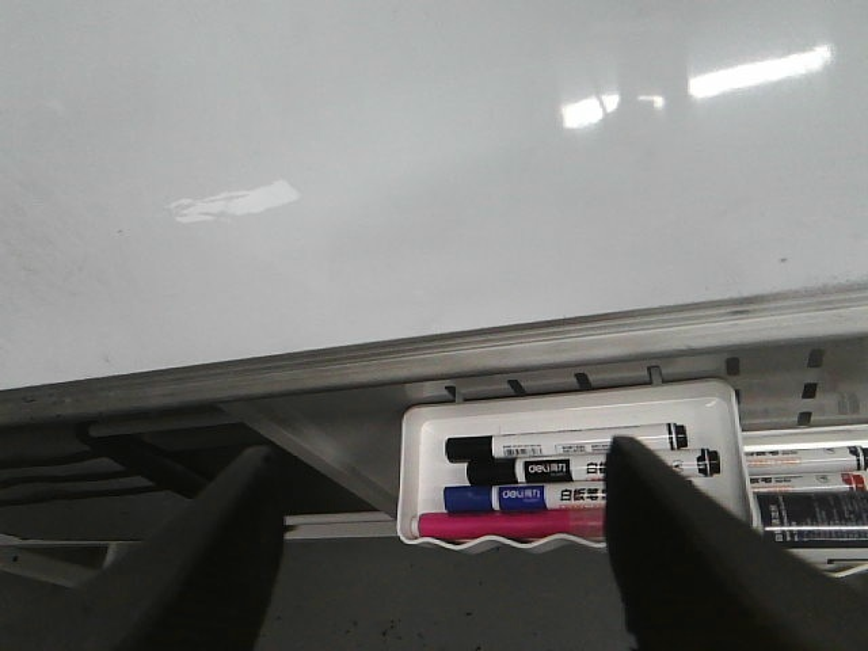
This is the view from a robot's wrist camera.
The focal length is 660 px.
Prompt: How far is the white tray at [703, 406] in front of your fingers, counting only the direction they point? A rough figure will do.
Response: About 24 cm

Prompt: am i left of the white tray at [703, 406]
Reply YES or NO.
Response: YES

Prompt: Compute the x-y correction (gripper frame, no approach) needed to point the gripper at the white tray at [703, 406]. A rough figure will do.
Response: Right 15 cm, down 11 cm

